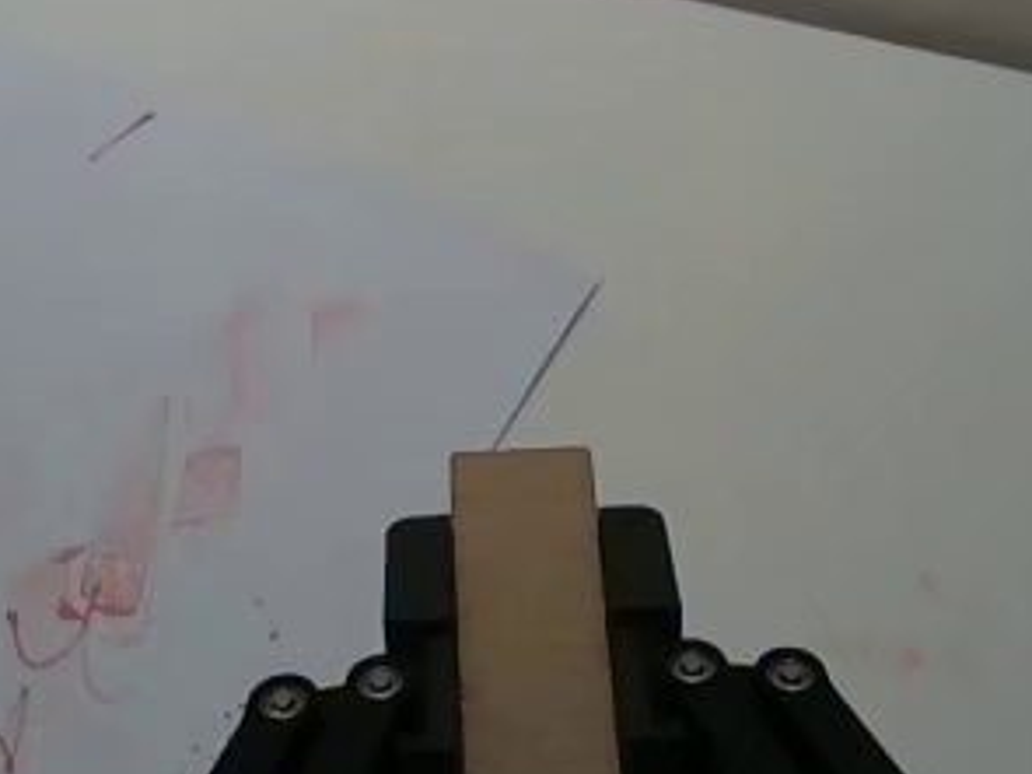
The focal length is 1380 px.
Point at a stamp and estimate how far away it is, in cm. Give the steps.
Location: (536, 635)
Edge pixels: (457, 648), (607, 640)
Size in the image = √((607 - 457)² + (648 - 640)²) = 150 px
True size ≈ 1.6 cm
Distance from the camera = focal length × true size / size in the image = 1380 × 1.6 / 150 = 14.7 cm
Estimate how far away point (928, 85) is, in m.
0.37
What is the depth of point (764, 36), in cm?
38.3
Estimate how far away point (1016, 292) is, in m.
0.33
